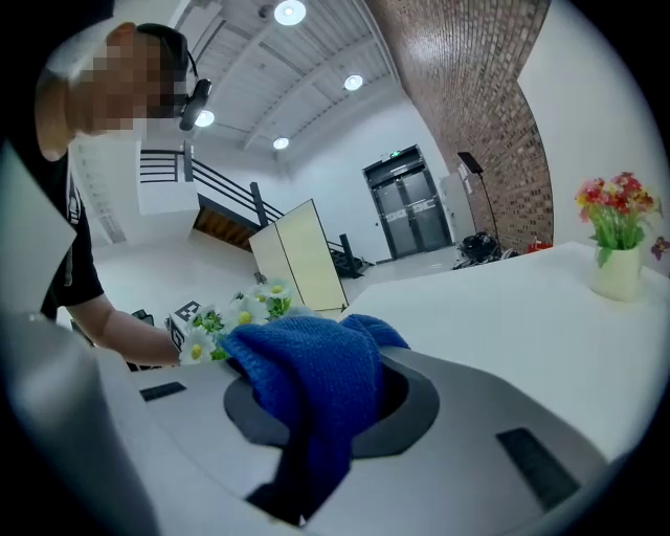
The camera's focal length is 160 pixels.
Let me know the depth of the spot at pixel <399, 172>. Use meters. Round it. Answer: 4.3
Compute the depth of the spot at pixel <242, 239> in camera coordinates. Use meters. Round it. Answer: 3.9
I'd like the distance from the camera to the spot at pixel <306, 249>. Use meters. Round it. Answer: 2.5
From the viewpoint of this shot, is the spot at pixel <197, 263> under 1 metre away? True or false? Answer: False.
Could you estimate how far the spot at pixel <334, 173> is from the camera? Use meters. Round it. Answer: 5.1
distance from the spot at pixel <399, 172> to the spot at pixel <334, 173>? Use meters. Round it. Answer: 2.2
